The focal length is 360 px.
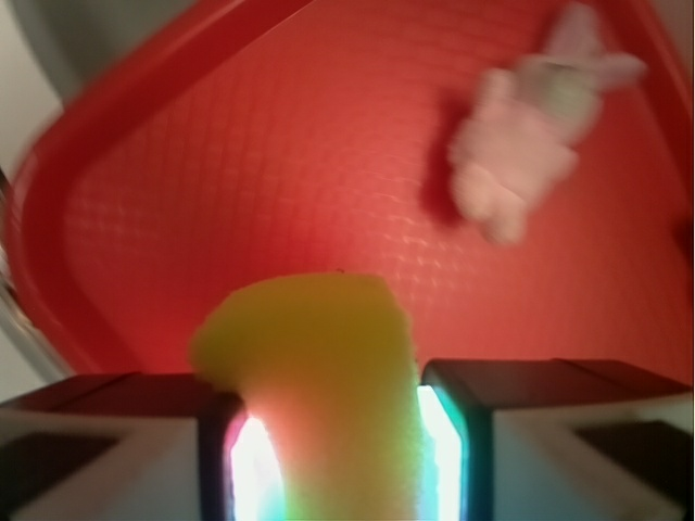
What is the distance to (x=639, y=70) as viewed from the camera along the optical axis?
0.463 feet

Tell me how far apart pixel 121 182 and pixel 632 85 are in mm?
239

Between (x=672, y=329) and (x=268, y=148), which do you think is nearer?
(x=268, y=148)

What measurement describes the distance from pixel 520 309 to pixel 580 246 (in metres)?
0.042

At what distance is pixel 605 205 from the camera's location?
0.535 ft

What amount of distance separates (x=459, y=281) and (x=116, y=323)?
0.160 meters

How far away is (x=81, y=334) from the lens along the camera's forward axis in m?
0.148

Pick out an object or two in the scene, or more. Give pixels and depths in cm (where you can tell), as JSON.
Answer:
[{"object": "green sponge", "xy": [326, 380]}, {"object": "red tray", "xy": [217, 174], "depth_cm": 15.2}]

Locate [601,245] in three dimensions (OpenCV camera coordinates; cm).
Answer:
(13.2, -1.0, 16.6)

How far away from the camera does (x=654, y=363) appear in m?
0.180

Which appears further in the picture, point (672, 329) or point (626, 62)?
point (672, 329)

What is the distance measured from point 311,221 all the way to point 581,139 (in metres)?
0.130

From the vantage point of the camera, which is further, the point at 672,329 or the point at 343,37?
the point at 672,329

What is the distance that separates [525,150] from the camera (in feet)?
0.417

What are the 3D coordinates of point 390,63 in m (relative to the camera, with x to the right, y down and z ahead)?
(0.025, -0.085, 0.147)

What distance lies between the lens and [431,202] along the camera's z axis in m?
0.159

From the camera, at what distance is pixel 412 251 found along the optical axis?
0.162 m

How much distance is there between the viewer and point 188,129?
14.8 cm
